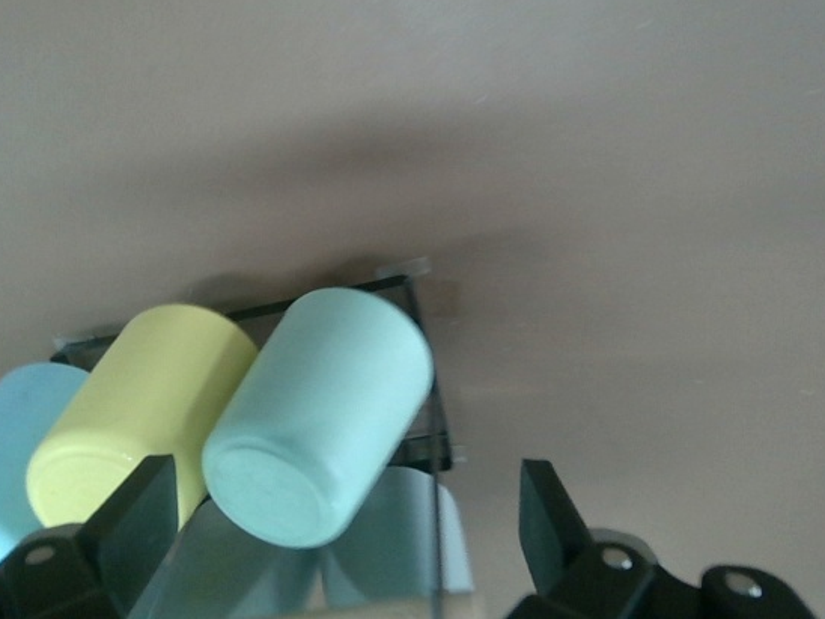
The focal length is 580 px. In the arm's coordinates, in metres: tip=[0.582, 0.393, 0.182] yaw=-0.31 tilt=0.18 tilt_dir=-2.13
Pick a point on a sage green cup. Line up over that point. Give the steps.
Sage green cup: pixel (321, 417)
Going straight down, the gripper lands at: (369, 369)
Error right in the picture ≈ -0.015 m
Error up in the picture ≈ -0.007 m
Picture right, in the arm's axes = (cos(yaw), sin(yaw)) = (cos(-0.31), sin(-0.31)) = (0.952, -0.305)
Picture up, in the arm's axes = (-sin(yaw), cos(yaw)) = (0.305, 0.952)
Move = error right · picture right + error up · picture up = -0.015 · (0.952, -0.305) + (-0.007) · (0.305, 0.952) = (-0.016, -0.002) m
Goal = tip + move = (0.582, 0.393) + (-0.016, -0.002) = (0.566, 0.391) m
Length of the move = √((-0.016)² + (-0.002)²) = 0.016 m
Already lined up (within 0.02 m)? 0.016 < 0.02, so yes
